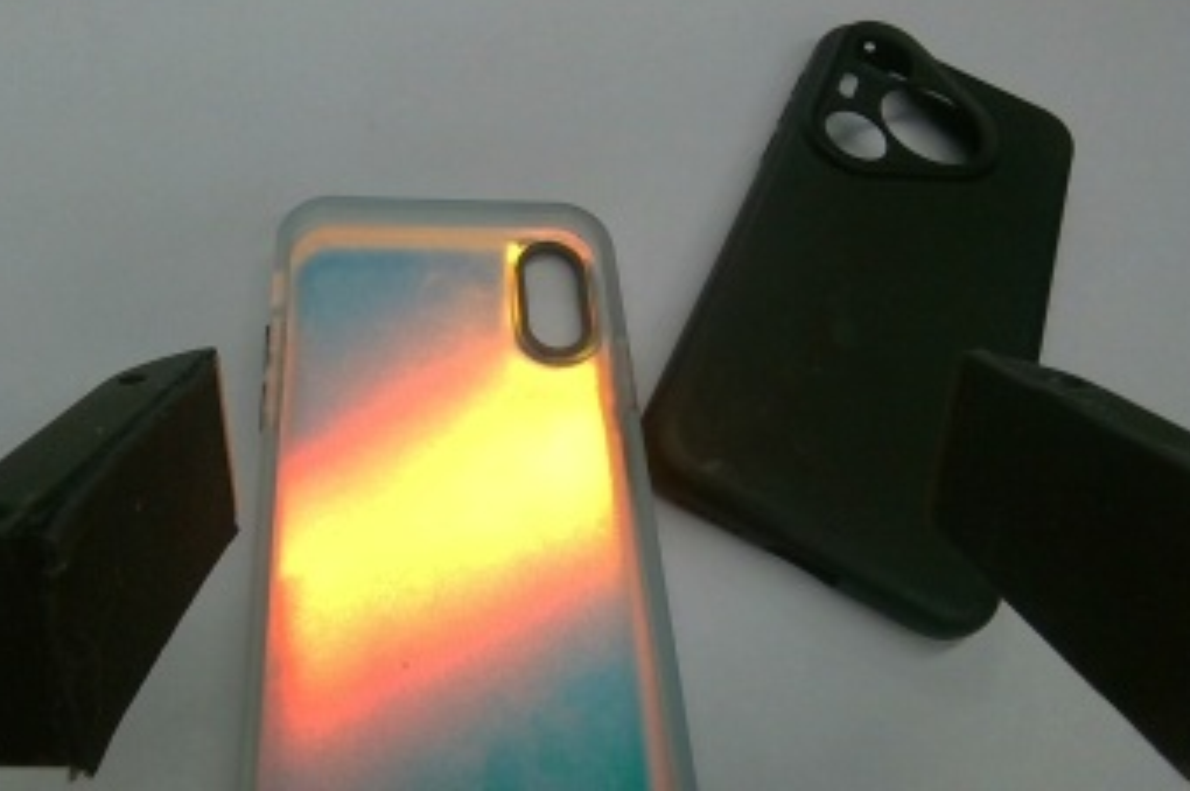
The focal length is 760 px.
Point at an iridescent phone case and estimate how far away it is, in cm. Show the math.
Position in the image: (460, 512)
Edges: (264, 493), (645, 493)
Apparent span = 645 - 264 = 381 px
Real span ~ 7.5 cm
Depth = focal length * real span / apparent span = 760 * 7.5 / 381 = 15.0 cm
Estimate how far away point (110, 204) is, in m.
0.169
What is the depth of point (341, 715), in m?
0.129
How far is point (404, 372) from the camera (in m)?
0.160
